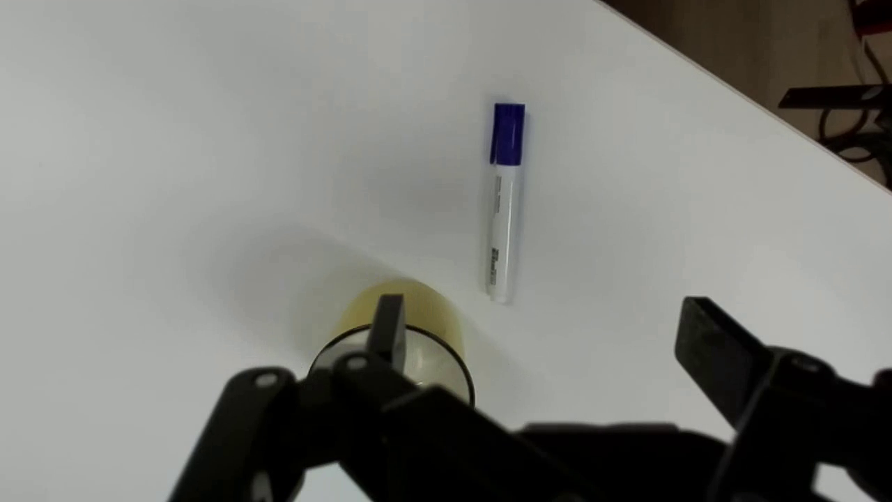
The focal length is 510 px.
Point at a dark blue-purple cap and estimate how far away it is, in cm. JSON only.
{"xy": [506, 150], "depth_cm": 31.8}
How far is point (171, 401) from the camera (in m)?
0.39
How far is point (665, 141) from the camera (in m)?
0.33
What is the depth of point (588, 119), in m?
0.33
